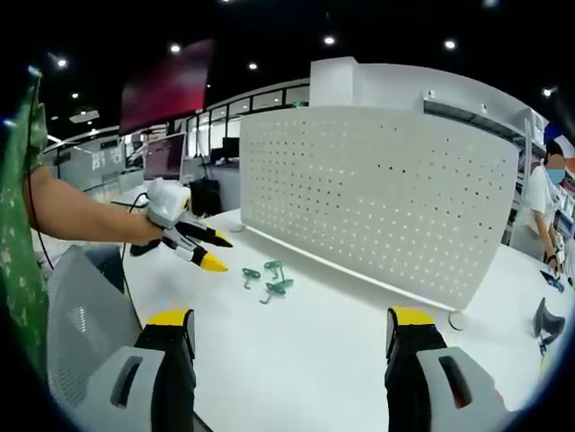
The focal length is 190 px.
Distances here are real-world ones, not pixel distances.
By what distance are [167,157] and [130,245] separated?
18.62 inches

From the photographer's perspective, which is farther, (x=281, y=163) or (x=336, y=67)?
(x=336, y=67)

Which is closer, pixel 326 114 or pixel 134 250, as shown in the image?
pixel 326 114

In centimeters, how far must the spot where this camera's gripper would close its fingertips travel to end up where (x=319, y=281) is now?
29.5

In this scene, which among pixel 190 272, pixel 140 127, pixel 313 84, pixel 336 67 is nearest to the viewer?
pixel 190 272

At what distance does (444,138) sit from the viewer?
0.226m

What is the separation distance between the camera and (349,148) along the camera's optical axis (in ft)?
1.156

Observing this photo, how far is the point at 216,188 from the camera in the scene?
252.4cm

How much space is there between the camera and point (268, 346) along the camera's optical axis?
24.9cm

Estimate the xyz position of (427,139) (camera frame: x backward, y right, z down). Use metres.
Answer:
(-0.248, 0.242, -0.148)

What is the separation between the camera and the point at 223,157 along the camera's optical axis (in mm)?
2737

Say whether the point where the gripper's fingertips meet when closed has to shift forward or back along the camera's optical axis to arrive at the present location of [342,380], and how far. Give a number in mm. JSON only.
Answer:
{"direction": "forward", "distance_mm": 64}

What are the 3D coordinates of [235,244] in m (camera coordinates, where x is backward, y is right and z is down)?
(-0.537, -0.160, 0.063)

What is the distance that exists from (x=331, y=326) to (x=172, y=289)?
13.09 inches

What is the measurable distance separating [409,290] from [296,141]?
43.0 cm

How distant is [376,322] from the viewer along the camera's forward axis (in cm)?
29.1

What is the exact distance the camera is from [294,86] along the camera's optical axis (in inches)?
128.80

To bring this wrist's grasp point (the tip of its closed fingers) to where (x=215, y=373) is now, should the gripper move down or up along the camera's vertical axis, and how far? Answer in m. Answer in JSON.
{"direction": "down", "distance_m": 0.157}

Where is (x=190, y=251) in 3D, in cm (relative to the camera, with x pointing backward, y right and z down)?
(-29.0, -16.9, 4.9)

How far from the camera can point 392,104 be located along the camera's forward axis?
6.595 ft

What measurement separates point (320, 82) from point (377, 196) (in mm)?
2848

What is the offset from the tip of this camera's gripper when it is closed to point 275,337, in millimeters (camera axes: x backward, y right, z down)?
(-140, -36, 129)

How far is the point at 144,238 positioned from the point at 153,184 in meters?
0.099

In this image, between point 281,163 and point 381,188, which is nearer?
point 381,188

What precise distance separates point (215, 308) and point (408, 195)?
418mm

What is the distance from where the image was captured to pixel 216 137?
5034 millimetres

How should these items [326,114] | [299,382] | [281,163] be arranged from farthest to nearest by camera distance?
1. [281,163]
2. [326,114]
3. [299,382]
